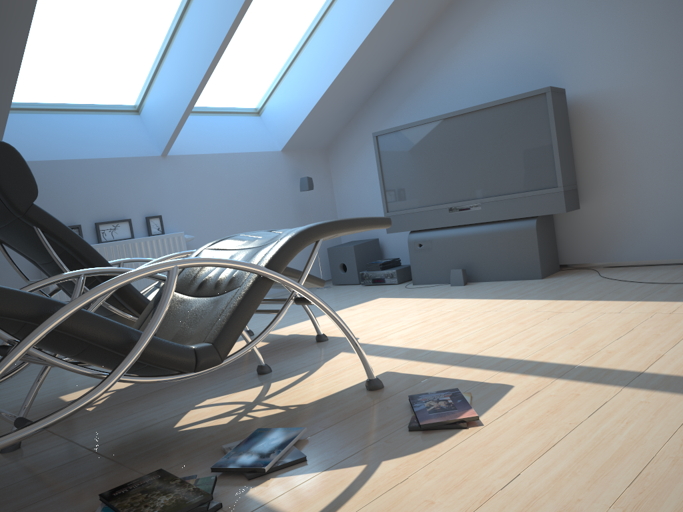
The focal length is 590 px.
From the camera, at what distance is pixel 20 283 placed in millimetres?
4445

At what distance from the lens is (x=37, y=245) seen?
2.70m

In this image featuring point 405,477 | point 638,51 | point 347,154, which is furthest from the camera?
point 347,154

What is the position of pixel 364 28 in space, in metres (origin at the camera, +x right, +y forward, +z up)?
(0.20, 5.21, 2.00)

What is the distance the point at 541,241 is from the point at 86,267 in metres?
3.38

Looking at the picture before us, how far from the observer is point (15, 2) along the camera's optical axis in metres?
3.33

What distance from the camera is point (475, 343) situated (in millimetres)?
2947

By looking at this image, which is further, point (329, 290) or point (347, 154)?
point (347, 154)

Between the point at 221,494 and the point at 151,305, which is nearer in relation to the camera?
the point at 221,494

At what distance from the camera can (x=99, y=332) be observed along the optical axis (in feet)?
5.67

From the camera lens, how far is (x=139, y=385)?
313 centimetres

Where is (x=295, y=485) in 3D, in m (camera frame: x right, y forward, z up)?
(-0.13, 1.66, -0.64)

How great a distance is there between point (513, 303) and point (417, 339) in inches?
36.2

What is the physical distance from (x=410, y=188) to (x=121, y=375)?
3962mm

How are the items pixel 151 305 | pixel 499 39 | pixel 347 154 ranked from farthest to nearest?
1. pixel 347 154
2. pixel 499 39
3. pixel 151 305

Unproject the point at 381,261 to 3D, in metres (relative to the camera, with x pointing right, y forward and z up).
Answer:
(0.40, 5.83, -0.06)

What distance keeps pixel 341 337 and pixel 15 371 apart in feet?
6.01

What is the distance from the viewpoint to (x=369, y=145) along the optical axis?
6281mm

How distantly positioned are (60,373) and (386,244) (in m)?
3.52

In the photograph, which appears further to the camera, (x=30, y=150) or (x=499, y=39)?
(x=499, y=39)

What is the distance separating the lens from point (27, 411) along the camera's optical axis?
241cm

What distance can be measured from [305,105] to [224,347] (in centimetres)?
429

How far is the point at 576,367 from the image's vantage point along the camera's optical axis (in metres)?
2.32
